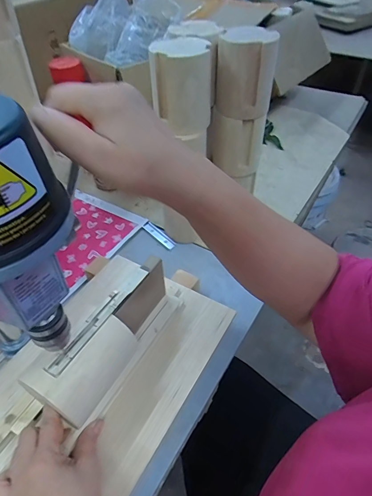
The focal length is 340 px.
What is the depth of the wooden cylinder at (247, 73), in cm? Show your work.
Endpoints: (250, 26), (239, 120)
True size ≈ 13.2 cm
Size in pixels = sqrt((250 - 239)^2 + (120 - 26)^2) = 95 px
Distance from the camera = focal length * true size / size in pixels = 340 * 13.2 / 95 = 47.2 cm
